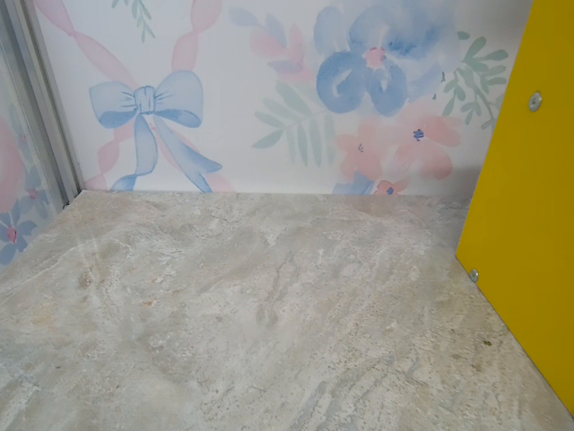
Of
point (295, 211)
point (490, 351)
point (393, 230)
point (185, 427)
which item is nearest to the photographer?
point (185, 427)

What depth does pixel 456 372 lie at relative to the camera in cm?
25.3

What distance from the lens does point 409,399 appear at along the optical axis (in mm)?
234

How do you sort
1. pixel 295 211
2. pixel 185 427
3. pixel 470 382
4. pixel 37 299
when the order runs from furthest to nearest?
pixel 295 211, pixel 37 299, pixel 470 382, pixel 185 427

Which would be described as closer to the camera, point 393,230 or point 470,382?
point 470,382

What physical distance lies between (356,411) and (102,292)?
22.6cm

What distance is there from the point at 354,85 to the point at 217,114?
16.4 centimetres

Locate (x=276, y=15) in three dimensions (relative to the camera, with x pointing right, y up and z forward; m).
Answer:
(-0.014, 0.197, 0.428)

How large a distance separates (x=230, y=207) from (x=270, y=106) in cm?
12.4

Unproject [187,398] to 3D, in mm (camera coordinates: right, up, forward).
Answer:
(-64, -110, 228)

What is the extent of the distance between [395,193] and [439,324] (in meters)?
0.24

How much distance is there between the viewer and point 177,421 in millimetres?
215

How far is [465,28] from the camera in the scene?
0.43 metres

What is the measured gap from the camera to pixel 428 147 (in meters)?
0.48

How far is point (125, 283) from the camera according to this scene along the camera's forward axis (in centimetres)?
32.4

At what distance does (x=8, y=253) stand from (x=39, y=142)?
0.13m

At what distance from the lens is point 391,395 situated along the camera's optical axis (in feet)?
0.78

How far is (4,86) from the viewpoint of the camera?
41.4cm

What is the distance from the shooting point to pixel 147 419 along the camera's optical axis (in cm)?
21.5

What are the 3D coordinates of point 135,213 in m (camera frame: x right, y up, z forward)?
(-0.177, 0.000, 0.426)

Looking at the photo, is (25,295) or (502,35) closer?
(25,295)

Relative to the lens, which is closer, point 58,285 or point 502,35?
point 58,285

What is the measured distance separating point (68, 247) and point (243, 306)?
8.01 inches
